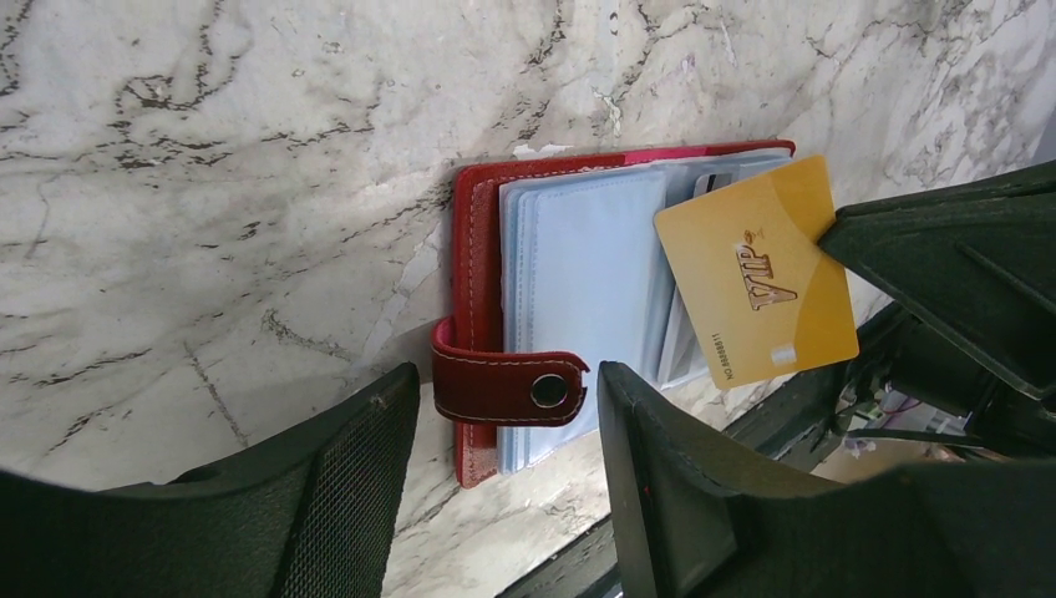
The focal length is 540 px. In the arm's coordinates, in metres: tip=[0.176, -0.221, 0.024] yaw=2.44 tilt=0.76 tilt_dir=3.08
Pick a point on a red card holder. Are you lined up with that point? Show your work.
Red card holder: at (486, 379)
Spot straight below the gripper: (507, 373)
Gap right in the image ≈ -0.011 m
Gap up in the image ≈ 0.007 m
Image right, in the arm's axes = (cos(yaw), sin(yaw)) = (cos(2.44), sin(2.44)) = (-0.764, 0.645)
Image up, in the arm's axes = (-sin(yaw), cos(yaw)) = (-0.645, -0.764)
Move = gap right × image right + gap up × image up = -0.011 × (-0.764, 0.645) + 0.007 × (-0.645, -0.764) = (0.004, -0.012) m
New position = tip + move = (0.176, -0.221) + (0.004, -0.012) = (0.180, -0.233) m
Length of the move = √(0.004² + (-0.012)²) = 0.013 m
Lined up (within 0.02 m)? 0.013 < 0.02, so yes
